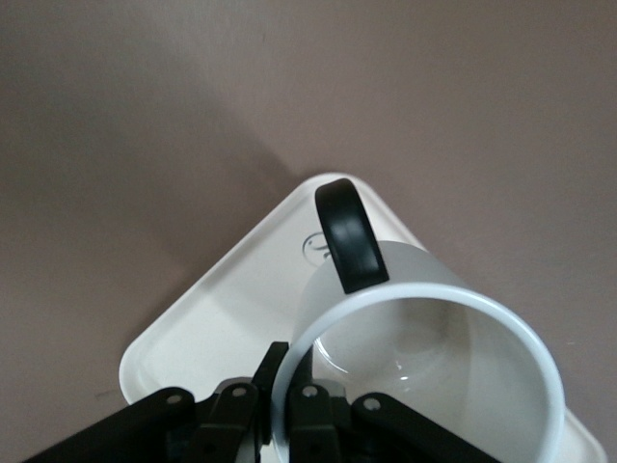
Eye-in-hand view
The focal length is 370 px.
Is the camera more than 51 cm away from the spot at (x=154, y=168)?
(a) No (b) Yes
(a)
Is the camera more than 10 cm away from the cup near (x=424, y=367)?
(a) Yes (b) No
(a)
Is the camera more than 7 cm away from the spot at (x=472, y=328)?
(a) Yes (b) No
(a)
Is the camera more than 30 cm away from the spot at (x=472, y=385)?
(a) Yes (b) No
(b)
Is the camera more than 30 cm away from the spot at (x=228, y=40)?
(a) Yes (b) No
(b)
